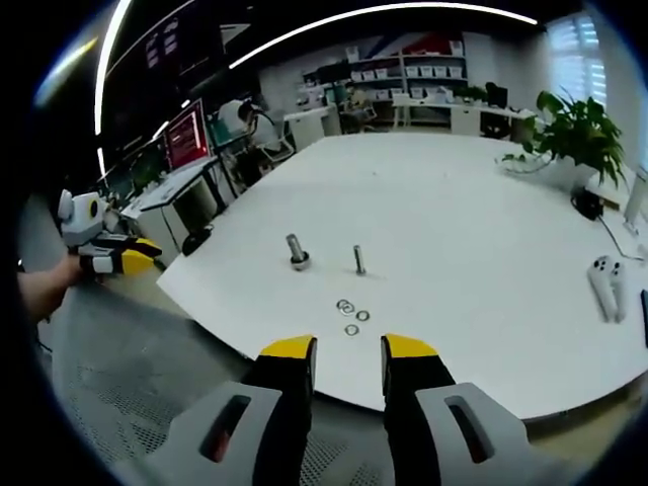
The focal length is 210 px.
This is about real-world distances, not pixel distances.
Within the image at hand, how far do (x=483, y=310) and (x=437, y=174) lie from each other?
0.45m

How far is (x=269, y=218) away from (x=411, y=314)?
44.0 cm

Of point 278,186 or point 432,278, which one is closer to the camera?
point 432,278

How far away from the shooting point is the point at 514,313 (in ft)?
0.73

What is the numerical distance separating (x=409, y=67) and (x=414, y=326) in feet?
18.73

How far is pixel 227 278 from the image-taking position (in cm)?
40.4

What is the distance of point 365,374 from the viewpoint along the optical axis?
224 millimetres

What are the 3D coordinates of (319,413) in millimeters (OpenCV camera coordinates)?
(-23, 197, 191)

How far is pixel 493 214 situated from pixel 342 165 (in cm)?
54.0

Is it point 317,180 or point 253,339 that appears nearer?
point 253,339

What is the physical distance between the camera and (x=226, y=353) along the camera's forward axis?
288 millimetres

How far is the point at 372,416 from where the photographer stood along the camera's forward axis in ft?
0.59

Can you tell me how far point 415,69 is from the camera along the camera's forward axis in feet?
11.81

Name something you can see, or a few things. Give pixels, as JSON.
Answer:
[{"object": "potted plant", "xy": [573, 132]}]

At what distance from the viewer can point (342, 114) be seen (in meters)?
3.81

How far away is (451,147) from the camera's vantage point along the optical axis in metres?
0.75

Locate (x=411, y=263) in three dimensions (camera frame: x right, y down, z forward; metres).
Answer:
(0.120, 0.033, 0.342)

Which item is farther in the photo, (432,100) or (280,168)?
(432,100)
